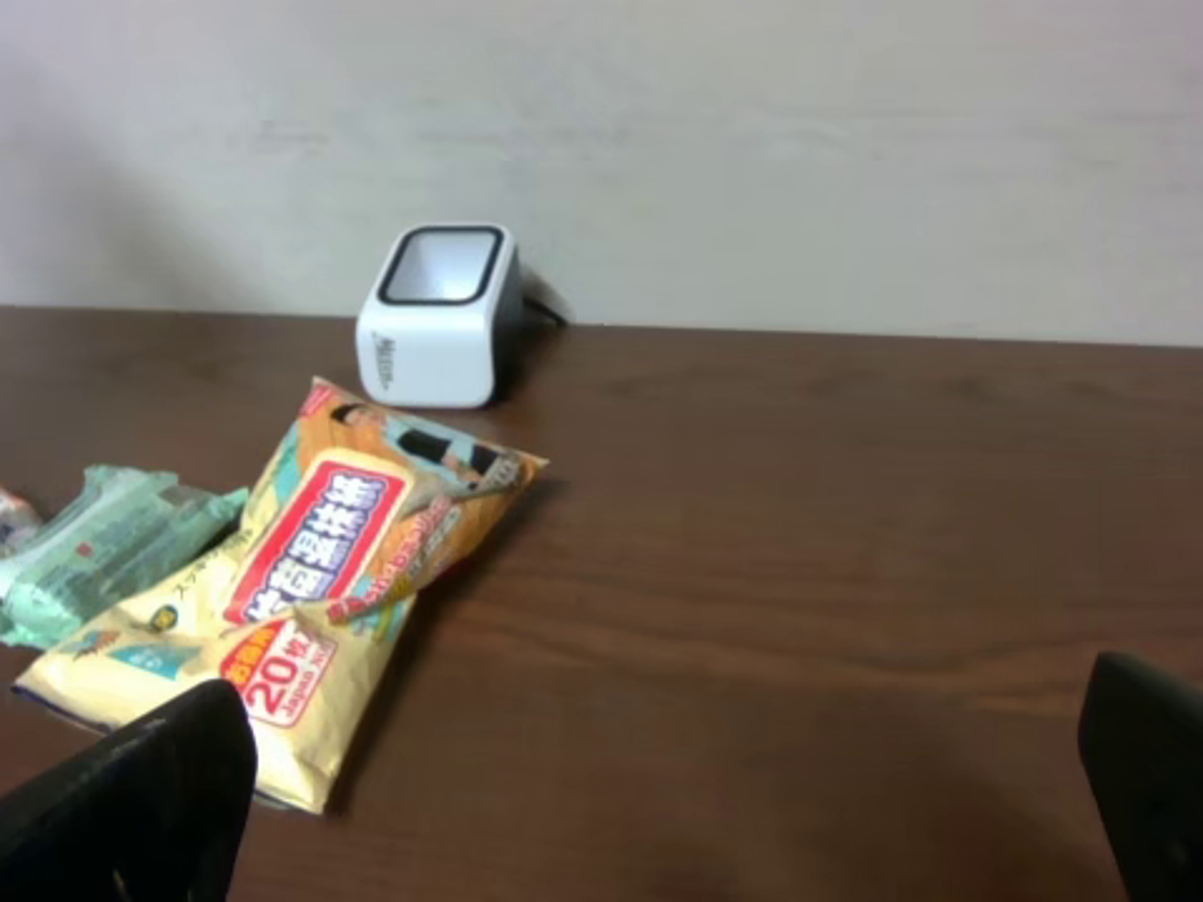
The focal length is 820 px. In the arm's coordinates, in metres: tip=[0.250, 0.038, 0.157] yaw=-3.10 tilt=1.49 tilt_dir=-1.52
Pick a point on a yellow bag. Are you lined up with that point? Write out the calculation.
Yellow bag: pixel (296, 590)
Spot straight below the gripper: below the image
Error right in the image ≈ -0.142 m
Error up in the image ≈ 0.178 m
Image right, in the arm's axes = (cos(yaw), sin(yaw)) = (cos(-3.10), sin(-3.10)) = (-0.999, -0.042)
Image up, in the arm's axes = (-sin(yaw), cos(yaw)) = (0.042, -0.999)
Move = error right × image right + error up × image up = -0.142 × (-0.999, -0.042) + 0.178 × (0.042, -0.999) = (0.149, -0.172) m
Target = tip + move = (0.250, 0.038) + (0.149, -0.172) = (0.399, -0.134) m
Length of the move = √(0.149² + (-0.172)²) = 0.228 m
Lined up (within 0.02 m)? 0.228 ≥ 0.02, so no
